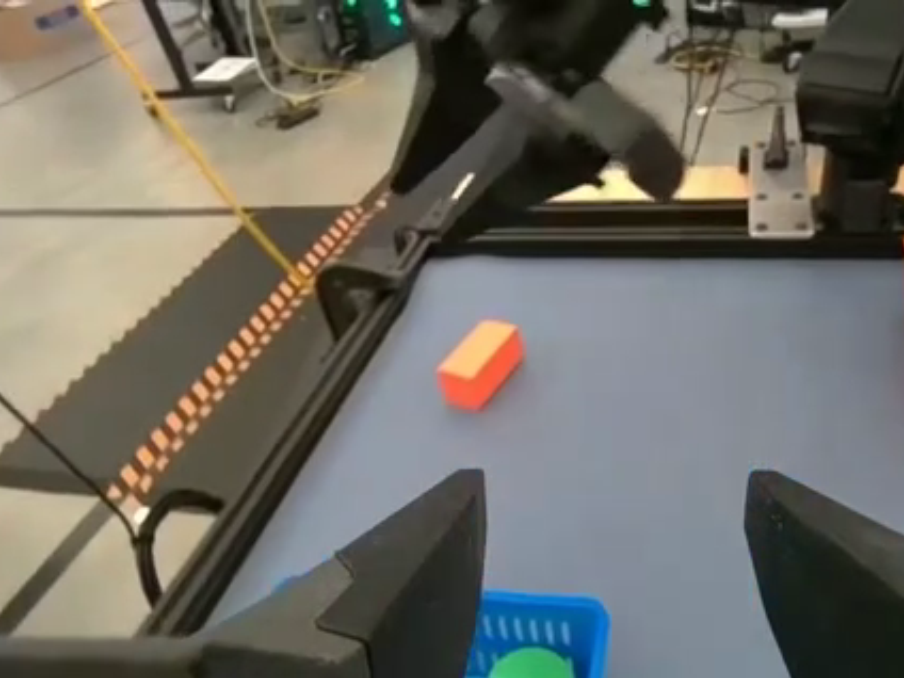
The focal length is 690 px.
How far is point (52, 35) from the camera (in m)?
4.774
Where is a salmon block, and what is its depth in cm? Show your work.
Location: (480, 365)
Opposite edges: (446, 403), (515, 325)
Apparent size = √((515 - 446)² + (403 - 325)²) = 104 px
Real size ≈ 7.3 cm
Distance = focal length × real size / apparent size = 690 × 7.3 / 104 = 48.4 cm
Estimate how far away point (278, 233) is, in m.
2.765
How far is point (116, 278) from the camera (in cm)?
262.0
